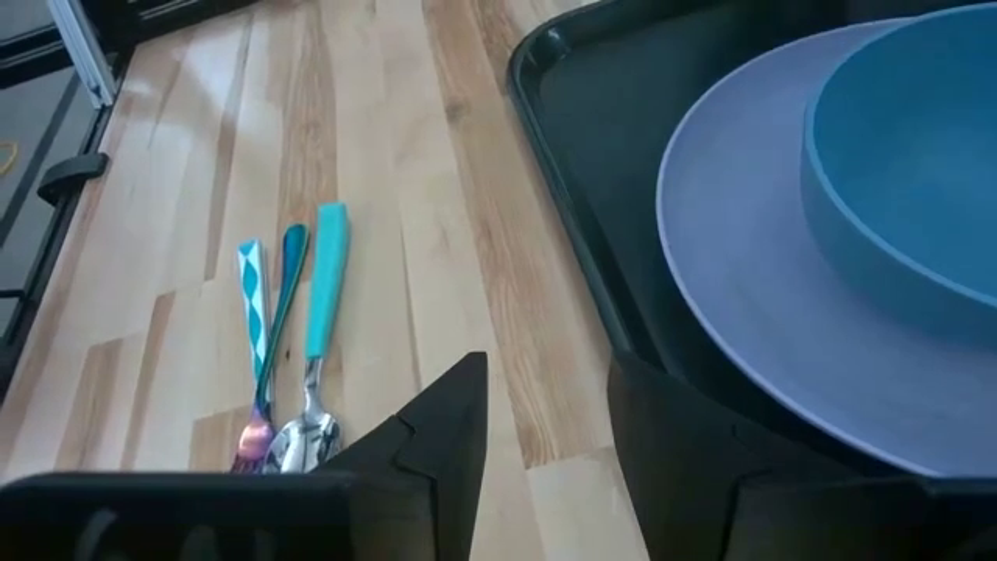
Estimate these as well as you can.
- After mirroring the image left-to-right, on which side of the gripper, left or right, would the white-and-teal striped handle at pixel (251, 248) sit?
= right
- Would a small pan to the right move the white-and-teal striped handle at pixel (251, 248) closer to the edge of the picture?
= yes
